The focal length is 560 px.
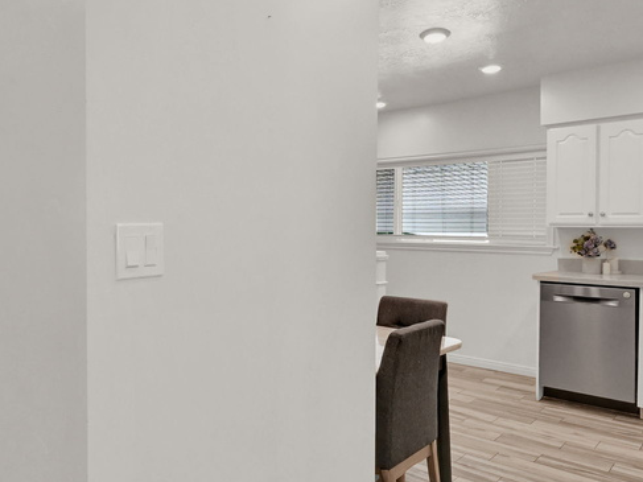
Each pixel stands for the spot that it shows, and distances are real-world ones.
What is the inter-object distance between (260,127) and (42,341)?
754 millimetres

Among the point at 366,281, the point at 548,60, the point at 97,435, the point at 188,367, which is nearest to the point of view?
the point at 97,435

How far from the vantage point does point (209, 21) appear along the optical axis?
1.33 meters

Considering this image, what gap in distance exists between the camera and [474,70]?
4641 millimetres

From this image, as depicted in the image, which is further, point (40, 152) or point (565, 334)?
point (565, 334)

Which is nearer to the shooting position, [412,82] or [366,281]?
[366,281]

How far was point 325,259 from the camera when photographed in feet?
5.76

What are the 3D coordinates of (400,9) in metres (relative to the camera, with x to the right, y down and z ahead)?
(0.43, -1.32, 3.28)

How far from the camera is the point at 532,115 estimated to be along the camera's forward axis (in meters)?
5.31

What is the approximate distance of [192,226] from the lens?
4.27 ft

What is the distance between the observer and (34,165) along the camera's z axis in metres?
1.22

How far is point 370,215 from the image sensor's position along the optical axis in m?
1.96

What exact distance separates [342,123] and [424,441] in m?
1.37

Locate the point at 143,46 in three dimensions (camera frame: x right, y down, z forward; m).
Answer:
(-0.39, -0.42, 1.17)

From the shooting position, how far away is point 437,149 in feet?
19.3

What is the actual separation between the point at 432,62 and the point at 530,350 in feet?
9.06

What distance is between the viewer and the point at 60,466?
115 cm

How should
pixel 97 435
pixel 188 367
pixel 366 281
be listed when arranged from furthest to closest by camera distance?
pixel 366 281 > pixel 188 367 > pixel 97 435

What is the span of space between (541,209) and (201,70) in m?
4.61

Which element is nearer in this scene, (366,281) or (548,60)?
(366,281)

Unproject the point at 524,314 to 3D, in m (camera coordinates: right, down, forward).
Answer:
(1.81, 0.67, 5.39)

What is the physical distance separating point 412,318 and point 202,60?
2.20 m

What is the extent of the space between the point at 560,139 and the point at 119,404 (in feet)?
14.7
